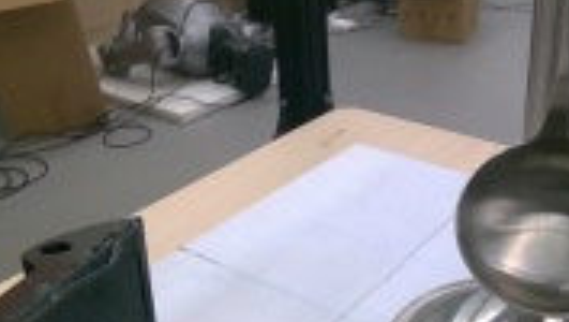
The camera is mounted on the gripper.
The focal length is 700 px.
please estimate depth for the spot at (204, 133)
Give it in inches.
~87.2 in
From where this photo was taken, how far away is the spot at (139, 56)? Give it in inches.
~99.6 in
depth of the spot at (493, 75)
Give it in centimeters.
~256.7 cm
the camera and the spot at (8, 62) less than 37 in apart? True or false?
false
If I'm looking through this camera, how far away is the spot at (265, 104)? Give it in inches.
~94.5 in
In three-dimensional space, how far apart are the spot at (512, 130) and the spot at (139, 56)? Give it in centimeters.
~128.0 cm
